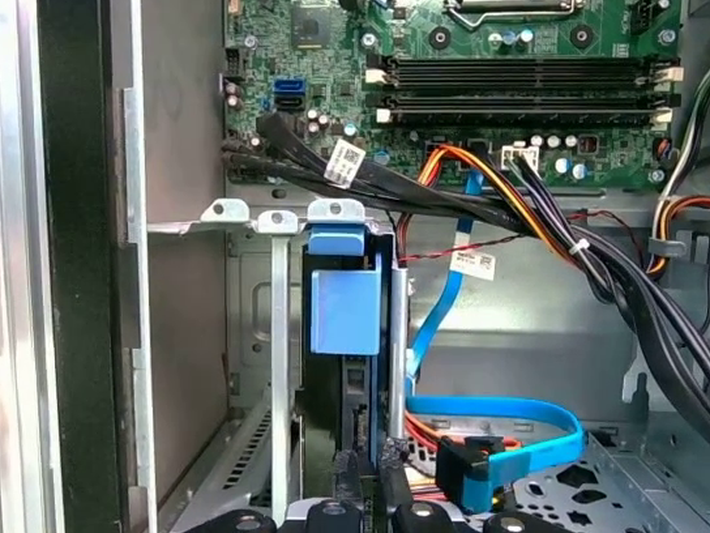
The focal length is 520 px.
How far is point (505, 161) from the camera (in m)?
0.263
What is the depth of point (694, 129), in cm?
27.1
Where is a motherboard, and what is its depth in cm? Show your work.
Position in the image: (535, 55)
Edges: (226, 70), (681, 70)
Size in pixels = 681 − 226 = 455 px
True size ≈ 23.4 cm
Depth = focal length × true size ÷ size in pixels = 520 × 23.4 ÷ 455 = 26.7 cm
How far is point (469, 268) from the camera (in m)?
0.253
